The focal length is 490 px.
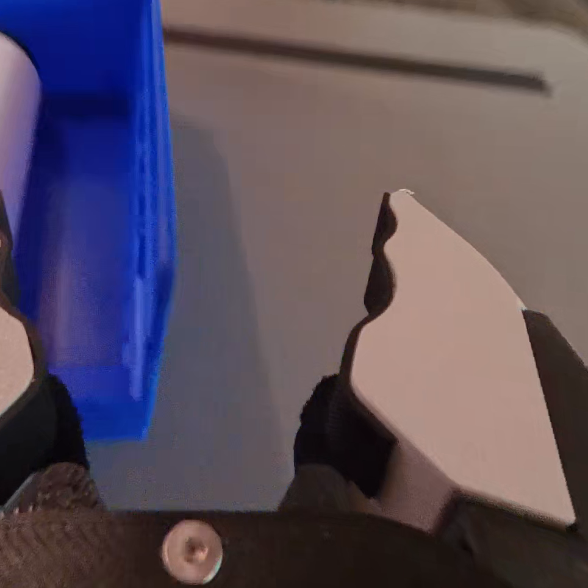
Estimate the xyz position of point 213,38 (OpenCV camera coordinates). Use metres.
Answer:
(-0.080, -0.255, 0.446)

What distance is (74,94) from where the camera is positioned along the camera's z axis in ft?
1.09

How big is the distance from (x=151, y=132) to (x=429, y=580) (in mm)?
175

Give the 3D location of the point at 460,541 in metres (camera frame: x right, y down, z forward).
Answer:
(0.017, 0.027, 0.066)

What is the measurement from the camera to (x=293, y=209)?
0.31 metres

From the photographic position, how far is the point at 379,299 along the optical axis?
100 mm

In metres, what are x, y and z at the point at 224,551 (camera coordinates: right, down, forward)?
(-0.008, 0.026, 0.055)

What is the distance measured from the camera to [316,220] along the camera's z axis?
310 mm

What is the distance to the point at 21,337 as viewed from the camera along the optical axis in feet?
0.24

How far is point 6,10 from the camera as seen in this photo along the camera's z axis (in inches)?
10.88

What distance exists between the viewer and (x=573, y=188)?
394mm

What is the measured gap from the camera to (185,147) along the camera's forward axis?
12.90 inches

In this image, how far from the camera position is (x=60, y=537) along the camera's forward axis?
52 millimetres
